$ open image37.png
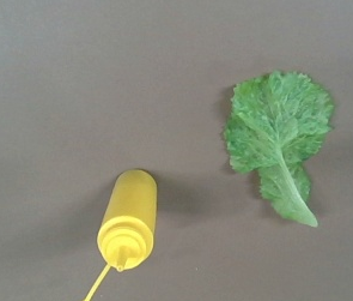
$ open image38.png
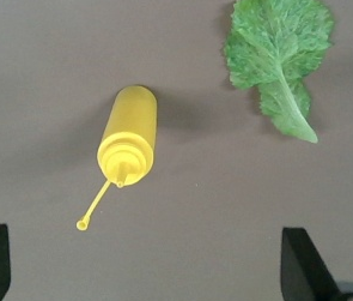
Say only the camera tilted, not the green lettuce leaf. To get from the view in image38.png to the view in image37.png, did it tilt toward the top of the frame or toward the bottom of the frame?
toward the top of the frame
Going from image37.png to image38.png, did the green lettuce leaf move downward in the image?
no
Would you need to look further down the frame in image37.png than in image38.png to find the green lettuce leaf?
yes
